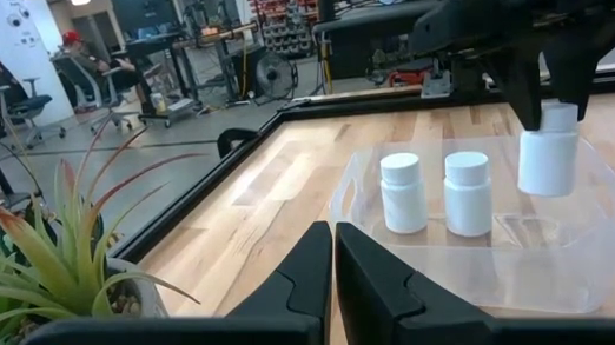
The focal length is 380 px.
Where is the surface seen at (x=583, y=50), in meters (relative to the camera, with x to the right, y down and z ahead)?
(0.197, -0.088, 0.275)

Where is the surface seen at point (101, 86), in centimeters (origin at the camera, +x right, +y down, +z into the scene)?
(-206.3, -86.4, 375.5)

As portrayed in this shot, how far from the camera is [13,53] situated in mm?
3437

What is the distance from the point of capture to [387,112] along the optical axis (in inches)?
27.94

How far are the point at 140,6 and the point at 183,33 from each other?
43.5cm

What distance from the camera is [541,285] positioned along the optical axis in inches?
10.05

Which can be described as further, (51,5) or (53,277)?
(51,5)

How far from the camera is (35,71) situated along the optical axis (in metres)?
3.555

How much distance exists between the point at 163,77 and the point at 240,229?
377.9cm

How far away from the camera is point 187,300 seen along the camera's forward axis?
33.7cm

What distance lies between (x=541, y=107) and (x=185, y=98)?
395.2 centimetres

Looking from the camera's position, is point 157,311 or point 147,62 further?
point 147,62

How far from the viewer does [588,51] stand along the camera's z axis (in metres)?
0.274

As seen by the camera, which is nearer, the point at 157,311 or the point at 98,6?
the point at 157,311

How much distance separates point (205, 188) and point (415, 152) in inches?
11.93

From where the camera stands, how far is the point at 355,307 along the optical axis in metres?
0.081

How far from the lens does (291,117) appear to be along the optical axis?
30.56 inches
